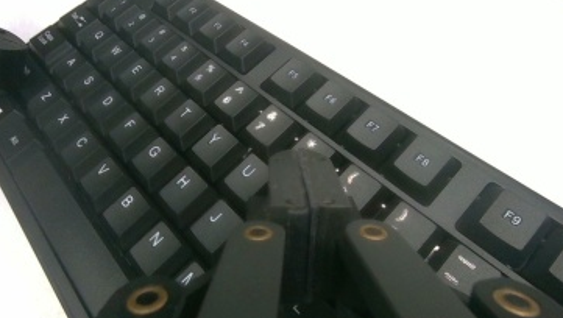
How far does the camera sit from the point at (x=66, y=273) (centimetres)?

~11.2 centimetres

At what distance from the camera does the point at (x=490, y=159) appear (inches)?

~5.1 inches

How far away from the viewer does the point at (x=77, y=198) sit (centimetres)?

~12.4 centimetres

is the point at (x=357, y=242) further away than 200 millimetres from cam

no

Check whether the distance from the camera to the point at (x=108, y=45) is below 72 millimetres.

no

